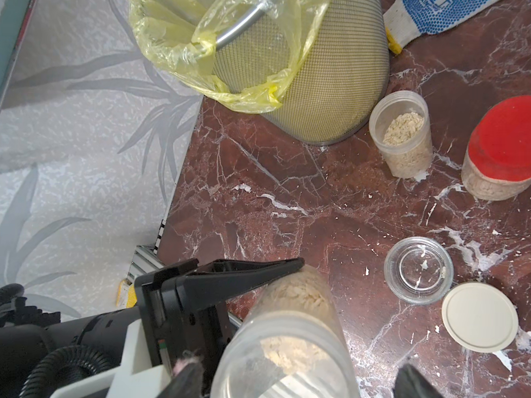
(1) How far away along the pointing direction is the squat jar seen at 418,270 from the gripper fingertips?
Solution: 25.7 cm.
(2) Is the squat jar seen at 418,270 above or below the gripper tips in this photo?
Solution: Above.
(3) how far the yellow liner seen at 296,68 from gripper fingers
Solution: 26.2 cm.
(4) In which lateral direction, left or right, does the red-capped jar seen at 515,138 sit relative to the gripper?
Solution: Right.
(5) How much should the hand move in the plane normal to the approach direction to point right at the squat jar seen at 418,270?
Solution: Right 17.5 cm and down 14.1 cm.
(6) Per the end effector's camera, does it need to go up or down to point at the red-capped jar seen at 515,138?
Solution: Up.
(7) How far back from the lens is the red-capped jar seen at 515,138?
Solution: 24.2 cm.
